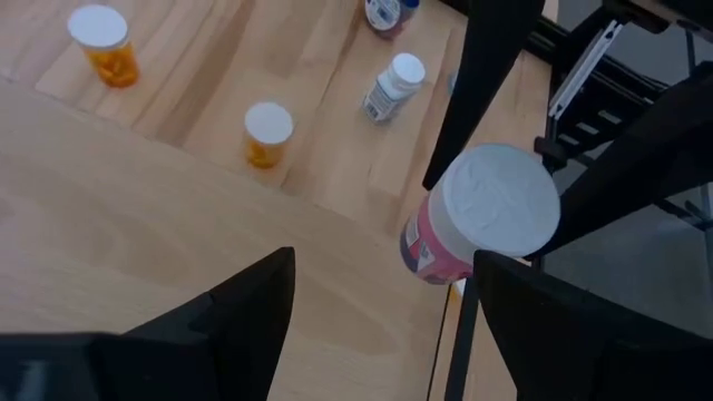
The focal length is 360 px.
Q: how far left or right do the fingers have to go to be in line with the white bottle at (399, 81)
In millimetres, please. Just the number. Positive means right.
A: 33
Q: Sideways and up-down adjustment to point the claw at the orange medicine bottle at (97, 26)? In millimetres, please. Just the number. Positive means right and up.
A: [-244, 96]
Q: Robot, how far up or down in your own frame do you need to shift to line up with the white bottle at (399, 81)? In millimetres, please. Just the number. Use signs: + is up.
A: 46
Q: The white bottle at (399, 81): still ahead of the fingertips after they advance 700 millimeters in the direction they face? Answer yes or no.
A: no
